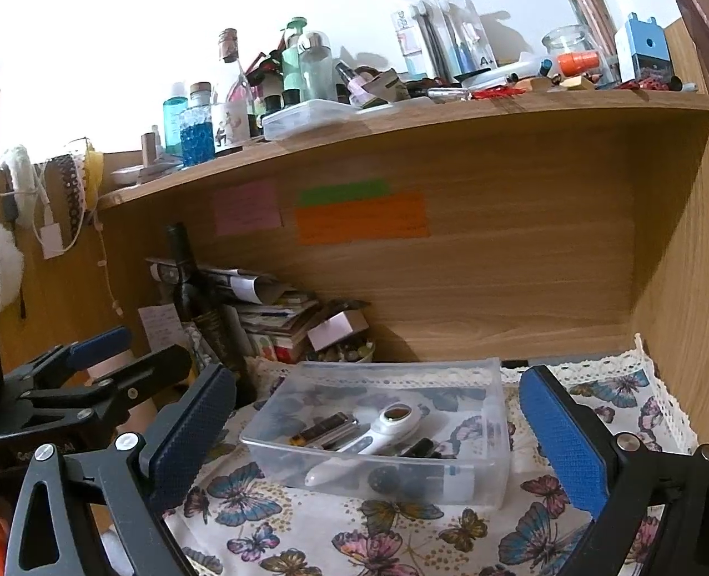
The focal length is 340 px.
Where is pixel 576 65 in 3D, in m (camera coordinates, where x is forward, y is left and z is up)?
(0.204, -0.190, 0.193)

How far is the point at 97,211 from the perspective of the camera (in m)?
0.416

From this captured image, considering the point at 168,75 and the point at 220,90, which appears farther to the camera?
the point at 168,75

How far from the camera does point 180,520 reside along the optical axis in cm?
27.7

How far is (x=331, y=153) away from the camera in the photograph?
35.5cm

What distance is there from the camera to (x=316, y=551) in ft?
0.797

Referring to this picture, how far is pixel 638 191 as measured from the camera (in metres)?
0.334

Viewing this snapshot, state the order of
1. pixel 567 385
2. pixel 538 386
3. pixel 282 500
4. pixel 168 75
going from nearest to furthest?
pixel 538 386
pixel 282 500
pixel 567 385
pixel 168 75

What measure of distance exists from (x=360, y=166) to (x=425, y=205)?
11.2cm

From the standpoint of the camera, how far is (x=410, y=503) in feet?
0.927

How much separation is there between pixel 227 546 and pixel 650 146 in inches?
25.32

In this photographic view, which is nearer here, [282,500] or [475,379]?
[282,500]

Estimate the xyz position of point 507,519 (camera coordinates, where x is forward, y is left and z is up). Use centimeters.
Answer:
(23.5, -13.3, -21.2)

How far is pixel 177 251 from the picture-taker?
43.1 cm

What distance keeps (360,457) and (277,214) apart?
414mm

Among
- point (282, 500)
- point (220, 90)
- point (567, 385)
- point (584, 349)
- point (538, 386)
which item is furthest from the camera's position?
point (584, 349)

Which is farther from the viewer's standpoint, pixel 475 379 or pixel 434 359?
pixel 434 359

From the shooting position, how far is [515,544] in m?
0.207

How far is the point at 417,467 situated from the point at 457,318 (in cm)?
29.6

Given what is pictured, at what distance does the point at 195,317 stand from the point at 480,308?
1.356 feet

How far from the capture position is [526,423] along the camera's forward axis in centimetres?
34.5

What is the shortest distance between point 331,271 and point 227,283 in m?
0.169

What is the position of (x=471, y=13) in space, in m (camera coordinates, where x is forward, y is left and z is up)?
(0.323, -0.148, 0.360)
